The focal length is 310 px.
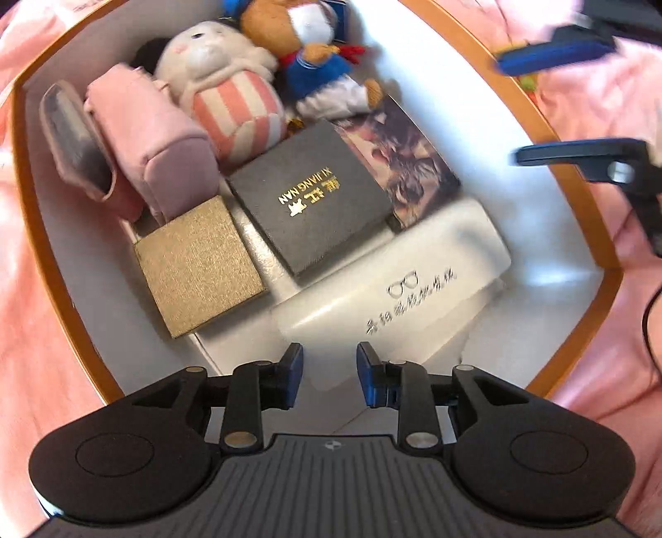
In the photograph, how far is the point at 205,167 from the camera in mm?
149

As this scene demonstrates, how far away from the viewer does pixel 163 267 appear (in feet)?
0.509

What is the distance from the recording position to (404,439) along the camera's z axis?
6.0cm

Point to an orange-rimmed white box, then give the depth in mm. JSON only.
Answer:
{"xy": [550, 257], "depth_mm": 157}

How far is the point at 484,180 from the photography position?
0.177 m

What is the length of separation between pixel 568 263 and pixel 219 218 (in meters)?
0.206

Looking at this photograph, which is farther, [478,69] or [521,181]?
[521,181]

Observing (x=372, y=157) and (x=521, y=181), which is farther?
(x=372, y=157)

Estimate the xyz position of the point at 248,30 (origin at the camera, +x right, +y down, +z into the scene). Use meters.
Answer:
(-0.054, -0.161, 0.149)

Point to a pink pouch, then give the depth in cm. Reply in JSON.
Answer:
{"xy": [149, 137], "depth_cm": 11.5}

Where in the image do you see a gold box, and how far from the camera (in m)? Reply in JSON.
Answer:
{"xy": [199, 265], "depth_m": 0.159}

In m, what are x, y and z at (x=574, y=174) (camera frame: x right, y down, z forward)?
(0.120, -0.050, 0.111)

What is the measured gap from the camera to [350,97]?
0.180m

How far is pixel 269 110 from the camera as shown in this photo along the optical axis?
15.9cm

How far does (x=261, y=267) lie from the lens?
0.199m

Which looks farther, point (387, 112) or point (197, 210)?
point (387, 112)

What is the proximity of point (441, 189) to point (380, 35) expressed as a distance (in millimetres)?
117

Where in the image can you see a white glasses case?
[397, 290]

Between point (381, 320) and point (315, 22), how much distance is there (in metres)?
0.189

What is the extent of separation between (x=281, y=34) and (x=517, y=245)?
205 millimetres

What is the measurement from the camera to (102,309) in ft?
0.353
